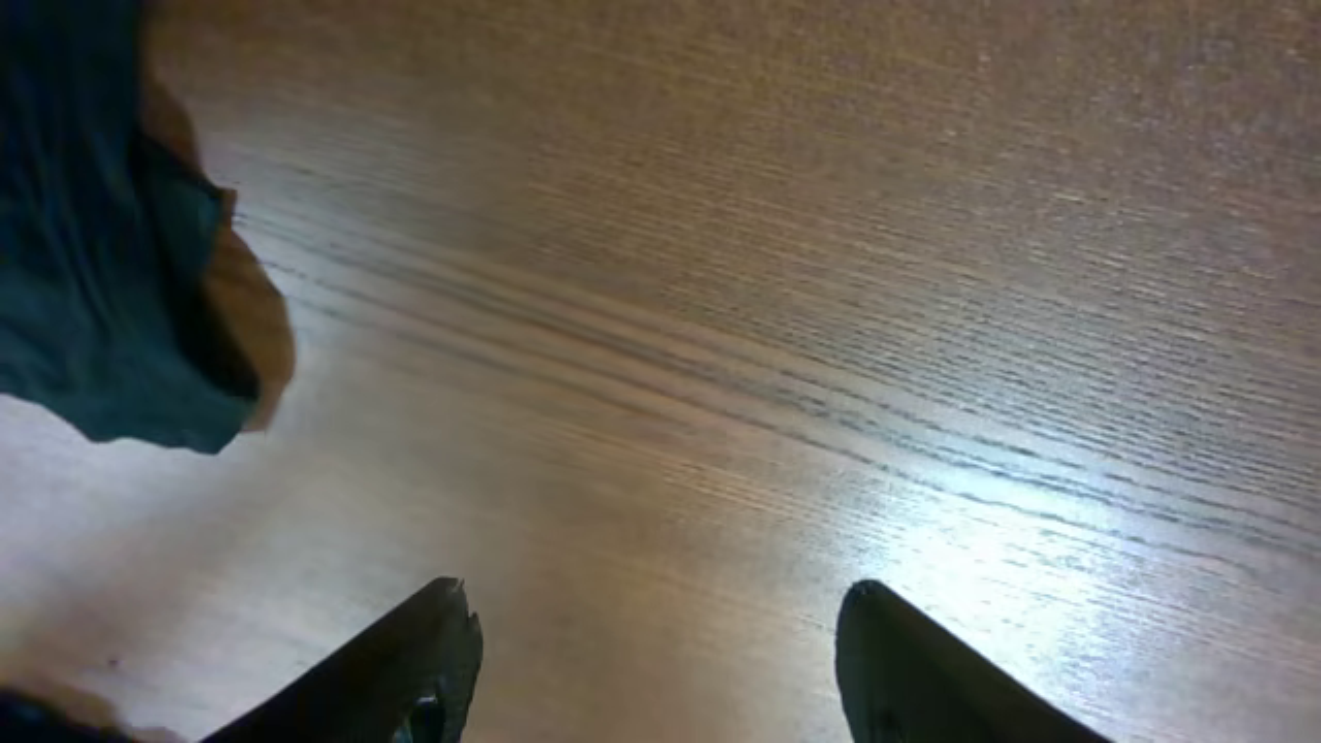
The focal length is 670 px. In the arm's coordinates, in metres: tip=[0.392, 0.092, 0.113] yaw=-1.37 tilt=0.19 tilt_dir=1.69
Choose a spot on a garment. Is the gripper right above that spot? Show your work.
Garment: pixel (116, 347)
Where the gripper would land: (734, 325)
Offset right in the picture ≈ -0.228 m
Offset up in the picture ≈ -0.023 m
Picture right, in the arm's axes = (cos(yaw), sin(yaw)) = (cos(-1.37), sin(-1.37)) = (0.199, -0.980)
Picture up, in the arm's axes = (-sin(yaw), cos(yaw)) = (0.980, 0.199)
Move = offset right × picture right + offset up × picture up = -0.228 × (0.199, -0.980) + (-0.023) × (0.980, 0.199) = (-0.068, 0.219) m
New position = tip + move = (0.392, 0.092) + (-0.068, 0.219) = (0.324, 0.311) m
Distance to move = √((-0.068)² + 0.219²) = 0.229 m
Lined up (within 0.02 m)? 0.229 ≥ 0.02, so no
